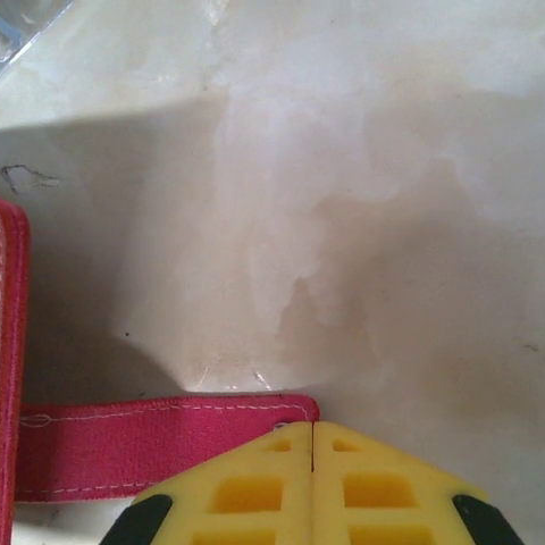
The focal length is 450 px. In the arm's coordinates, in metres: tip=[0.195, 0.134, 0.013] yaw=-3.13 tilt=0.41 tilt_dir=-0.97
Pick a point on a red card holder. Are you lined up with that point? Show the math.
Red card holder: pixel (14, 451)
Spot straight below the gripper: (320, 433)
Offset right in the image ≈ -0.054 m
Offset up in the image ≈ 0.004 m
Image right, in the arm's axes = (cos(yaw), sin(yaw)) = (cos(-3.13), sin(-3.13)) = (-1.000, -0.012)
Image up, in the arm's axes = (-sin(yaw), cos(yaw)) = (0.012, -1.000)
Move = offset right × image right + offset up × image up = -0.054 × (-1.000, -0.012) + 0.004 × (0.012, -1.000) = (0.054, -0.003) m
New position = tip + move = (0.195, 0.134) + (0.054, -0.003) = (0.249, 0.131) m
Distance to move = √(0.054² + (-0.003)²) = 0.054 m
Lined up (within 0.02 m)? 0.054 ≥ 0.02, so no
